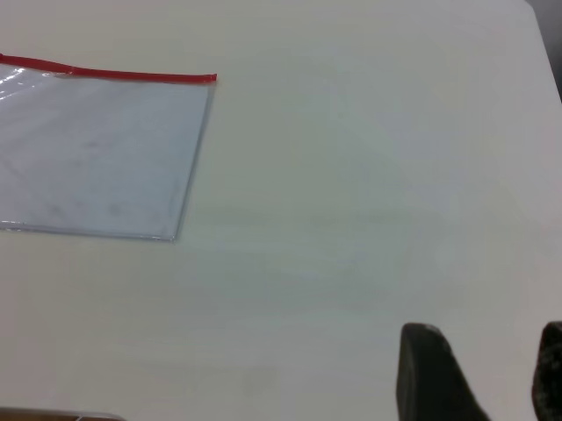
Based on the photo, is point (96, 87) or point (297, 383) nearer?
point (297, 383)

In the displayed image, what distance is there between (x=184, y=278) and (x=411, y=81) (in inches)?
14.06

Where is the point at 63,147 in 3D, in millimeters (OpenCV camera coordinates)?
(-240, -76, 609)

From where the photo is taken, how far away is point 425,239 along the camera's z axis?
53.3 cm

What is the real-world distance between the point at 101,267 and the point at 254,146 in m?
0.21

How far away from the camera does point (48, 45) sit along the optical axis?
701mm

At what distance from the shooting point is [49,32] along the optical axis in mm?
714

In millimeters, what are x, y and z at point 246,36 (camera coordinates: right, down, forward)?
(-39, -232, 696)

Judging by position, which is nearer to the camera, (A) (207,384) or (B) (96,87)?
(A) (207,384)

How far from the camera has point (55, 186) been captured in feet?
1.91

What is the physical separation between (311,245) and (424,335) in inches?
16.48

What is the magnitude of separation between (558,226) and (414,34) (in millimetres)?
303

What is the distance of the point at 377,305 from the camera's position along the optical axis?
0.50 m

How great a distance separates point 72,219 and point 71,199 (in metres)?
0.03

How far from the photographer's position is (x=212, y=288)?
20.36 inches

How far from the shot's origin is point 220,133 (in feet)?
2.01

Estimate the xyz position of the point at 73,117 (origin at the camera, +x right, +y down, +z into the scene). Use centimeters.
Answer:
(-23.8, -11.4, 63.1)

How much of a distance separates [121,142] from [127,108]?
0.170 ft

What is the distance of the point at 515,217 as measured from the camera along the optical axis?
1.775ft

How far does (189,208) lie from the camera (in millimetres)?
562

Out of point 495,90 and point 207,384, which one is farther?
point 495,90
